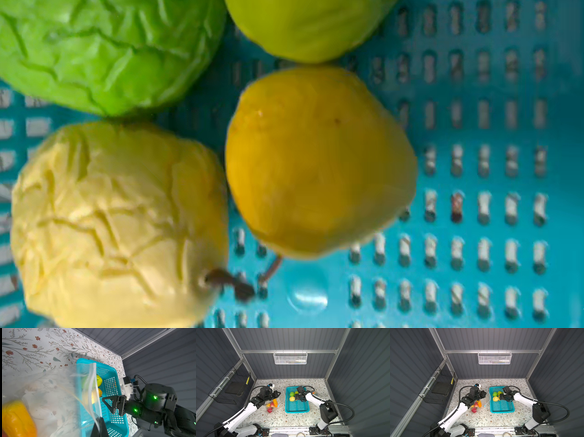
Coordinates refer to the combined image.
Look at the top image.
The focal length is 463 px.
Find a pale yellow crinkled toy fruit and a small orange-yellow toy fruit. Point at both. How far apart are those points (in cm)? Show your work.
Pale yellow crinkled toy fruit: pixel (119, 229), depth ≈ 12.0 cm
Small orange-yellow toy fruit: pixel (318, 161), depth ≈ 12.0 cm
Offset in the image plane ≈ 5.4 cm
Depth offset = 12.0 - 12.0 = 0.0 cm
Distance = √(offset in the image plane² + depth offset²) = √(5.4² + 0.0²) = 5.4 cm
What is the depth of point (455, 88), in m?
0.159
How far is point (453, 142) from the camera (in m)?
0.160
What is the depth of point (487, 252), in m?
0.162
